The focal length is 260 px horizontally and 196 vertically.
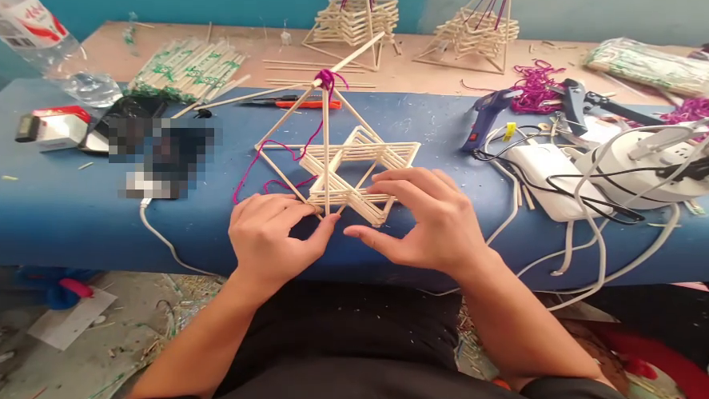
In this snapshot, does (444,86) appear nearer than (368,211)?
No

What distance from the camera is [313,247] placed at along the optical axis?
10.40 inches

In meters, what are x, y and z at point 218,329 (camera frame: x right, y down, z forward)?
(-0.150, 0.191, 0.261)

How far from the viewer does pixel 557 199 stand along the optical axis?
34.0cm

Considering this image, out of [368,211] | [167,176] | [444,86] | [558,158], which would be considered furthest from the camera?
[444,86]

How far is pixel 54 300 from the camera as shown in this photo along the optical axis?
0.988m

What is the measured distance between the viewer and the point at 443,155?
1.319ft

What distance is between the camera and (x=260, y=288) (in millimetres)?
257

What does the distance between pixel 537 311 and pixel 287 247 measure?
10.67 inches

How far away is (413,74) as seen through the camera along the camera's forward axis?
1.757 ft

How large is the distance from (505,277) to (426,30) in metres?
0.759

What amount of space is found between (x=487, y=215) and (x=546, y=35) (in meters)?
0.684

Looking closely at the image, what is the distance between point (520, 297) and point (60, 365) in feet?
5.189

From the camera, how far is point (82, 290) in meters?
0.896

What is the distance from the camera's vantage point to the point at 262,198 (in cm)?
27.6

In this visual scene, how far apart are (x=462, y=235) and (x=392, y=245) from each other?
6.2 cm

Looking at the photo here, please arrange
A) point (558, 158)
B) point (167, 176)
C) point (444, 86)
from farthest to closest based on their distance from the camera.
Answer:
point (444, 86), point (558, 158), point (167, 176)

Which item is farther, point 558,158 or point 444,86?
point 444,86

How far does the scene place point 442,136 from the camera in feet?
1.401

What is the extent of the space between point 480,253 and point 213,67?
22.68 inches

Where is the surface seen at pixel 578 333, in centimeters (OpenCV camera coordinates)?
(73.9, 59.6, 87.8)

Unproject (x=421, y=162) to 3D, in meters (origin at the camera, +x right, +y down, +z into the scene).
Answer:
(0.096, -0.069, 0.389)
